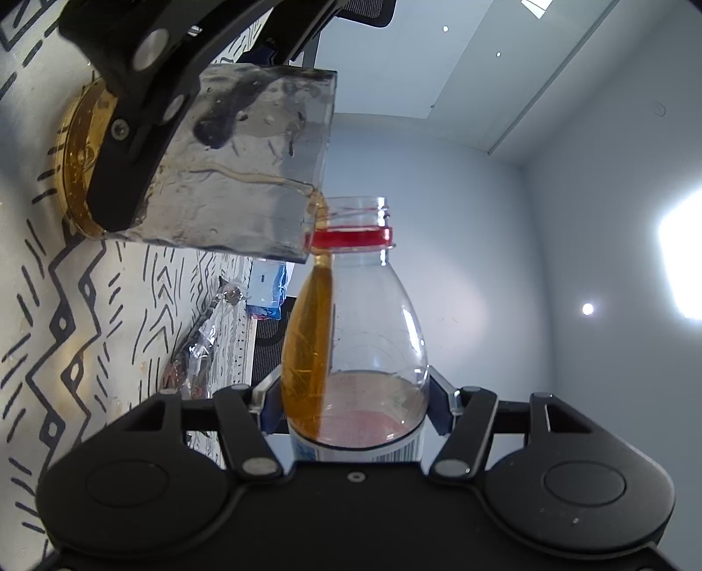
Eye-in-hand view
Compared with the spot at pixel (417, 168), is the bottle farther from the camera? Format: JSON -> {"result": false}
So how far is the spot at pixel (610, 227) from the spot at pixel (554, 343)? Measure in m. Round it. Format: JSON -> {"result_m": 1.2}
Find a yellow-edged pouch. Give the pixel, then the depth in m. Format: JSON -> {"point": null, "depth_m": null}
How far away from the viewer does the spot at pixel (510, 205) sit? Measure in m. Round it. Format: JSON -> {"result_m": 3.0}
